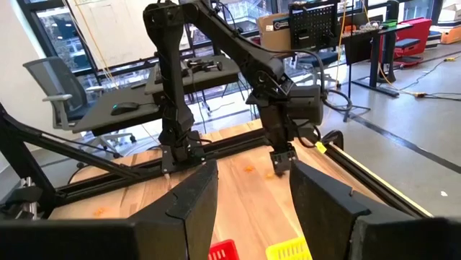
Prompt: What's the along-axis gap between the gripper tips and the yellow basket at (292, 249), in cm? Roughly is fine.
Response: About 17 centimetres.

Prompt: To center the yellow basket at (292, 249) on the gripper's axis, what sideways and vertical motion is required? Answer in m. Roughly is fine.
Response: The gripper should go 0.07 metres to the right and 0.23 metres down.

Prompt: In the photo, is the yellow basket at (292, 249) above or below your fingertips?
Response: The yellow basket at (292, 249) appears below the fingertips in the photo.

